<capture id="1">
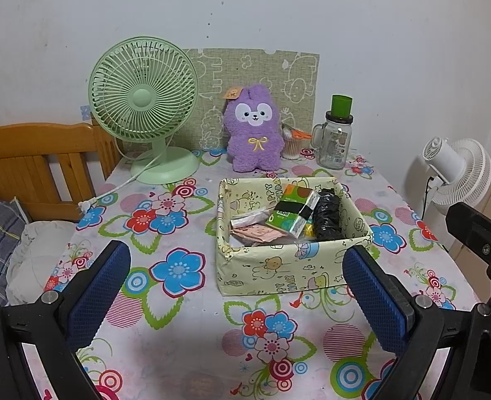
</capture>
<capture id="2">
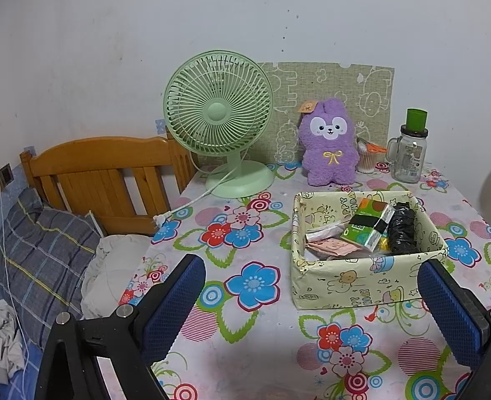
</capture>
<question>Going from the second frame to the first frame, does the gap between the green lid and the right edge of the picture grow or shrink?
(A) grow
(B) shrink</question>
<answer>A</answer>
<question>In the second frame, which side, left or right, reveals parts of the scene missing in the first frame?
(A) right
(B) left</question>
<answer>B</answer>
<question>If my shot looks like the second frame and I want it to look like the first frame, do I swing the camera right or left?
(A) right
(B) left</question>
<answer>A</answer>
